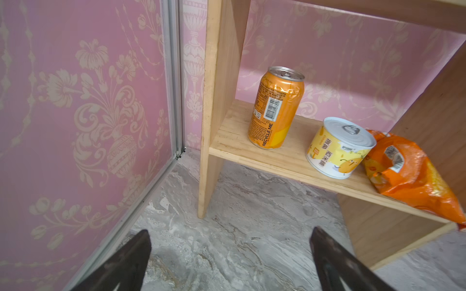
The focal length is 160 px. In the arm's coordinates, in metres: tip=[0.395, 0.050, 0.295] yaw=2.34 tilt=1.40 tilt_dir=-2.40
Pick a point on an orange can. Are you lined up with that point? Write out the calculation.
Orange can: pixel (275, 108)
Spot straight below the gripper: below the image
Error right in the image: about 0.060 m
Error up in the image: about 0.164 m
Image right, in the arm's axes = (cos(yaw), sin(yaw)) = (cos(2.34), sin(2.34)) = (-0.696, 0.718)
Image up, in the arm's axes = (-sin(yaw), cos(yaw)) = (-0.718, -0.696)
Move = error right * image right + error up * image up = 0.060 * (-0.696, 0.718) + 0.164 * (-0.718, -0.696) = (-0.160, -0.071) m
Goal = tip + move = (0.395, 0.050) + (-0.160, -0.071) = (0.235, -0.021) m
Length of the move = sqrt((-0.160)^2 + (-0.071)^2) = 0.175 m
Lined up (within 0.02 m)? 0.175 >= 0.02, so no
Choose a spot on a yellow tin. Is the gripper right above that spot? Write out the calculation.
Yellow tin: pixel (337, 148)
Spot straight below the gripper: below the image
Error right in the image: about 0.156 m
Error up in the image: about 0.133 m
Image right, in the arm's axes = (cos(yaw), sin(yaw)) = (cos(2.34), sin(2.34)) = (-0.696, 0.718)
Image up, in the arm's axes = (-sin(yaw), cos(yaw)) = (-0.718, -0.696)
Move = error right * image right + error up * image up = 0.156 * (-0.696, 0.718) + 0.133 * (-0.718, -0.696) = (-0.204, 0.019) m
Goal = tip + move = (0.395, 0.050) + (-0.204, 0.019) = (0.191, 0.069) m
Length of the move = sqrt((-0.204)^2 + 0.019^2) = 0.205 m
Lined up (within 0.02 m)? 0.205 >= 0.02, so no
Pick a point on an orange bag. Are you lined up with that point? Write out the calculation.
Orange bag: pixel (408, 171)
Spot straight below the gripper: below the image
Error right in the image: about 0.238 m
Error up in the image: about 0.104 m
Image right, in the arm's axes = (cos(yaw), sin(yaw)) = (cos(2.34), sin(2.34)) = (-0.696, 0.718)
Image up, in the arm's axes = (-sin(yaw), cos(yaw)) = (-0.718, -0.696)
Move = error right * image right + error up * image up = 0.238 * (-0.696, 0.718) + 0.104 * (-0.718, -0.696) = (-0.240, 0.098) m
Goal = tip + move = (0.395, 0.050) + (-0.240, 0.098) = (0.155, 0.148) m
Length of the move = sqrt((-0.240)^2 + 0.098^2) = 0.259 m
Lined up (within 0.02 m)? 0.259 >= 0.02, so no
